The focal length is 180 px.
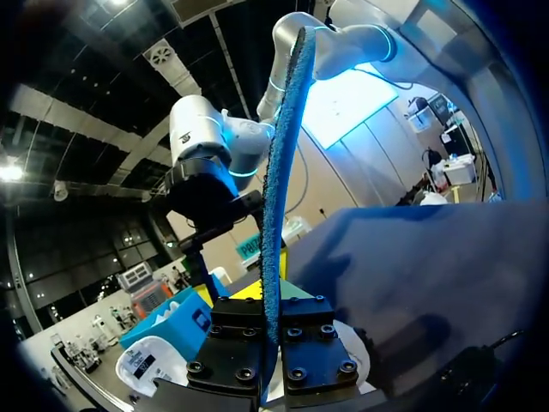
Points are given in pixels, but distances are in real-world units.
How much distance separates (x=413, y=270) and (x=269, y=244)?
0.917ft

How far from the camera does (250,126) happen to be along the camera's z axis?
34.4 centimetres

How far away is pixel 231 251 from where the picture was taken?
232.9 centimetres

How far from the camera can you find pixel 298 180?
2.073 metres

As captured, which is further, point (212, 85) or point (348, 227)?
point (212, 85)

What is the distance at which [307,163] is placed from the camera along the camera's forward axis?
80.75 inches

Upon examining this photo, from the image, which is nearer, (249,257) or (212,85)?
(249,257)

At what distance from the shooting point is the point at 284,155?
0.062 metres

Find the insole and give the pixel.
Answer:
(279, 190)

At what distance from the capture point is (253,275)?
33.56 inches

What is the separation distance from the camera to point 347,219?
0.702 metres

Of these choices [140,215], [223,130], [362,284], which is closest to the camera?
[362,284]

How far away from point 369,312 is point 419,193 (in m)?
2.524

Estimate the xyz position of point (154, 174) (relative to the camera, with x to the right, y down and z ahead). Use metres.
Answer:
(-4.942, -1.492, 6.341)

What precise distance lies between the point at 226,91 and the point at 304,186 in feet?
17.189

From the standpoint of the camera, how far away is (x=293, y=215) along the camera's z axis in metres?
2.105

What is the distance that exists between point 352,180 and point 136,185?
25.792 ft

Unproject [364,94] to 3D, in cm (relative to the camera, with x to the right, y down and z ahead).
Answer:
(92.7, -116.2, 138.2)
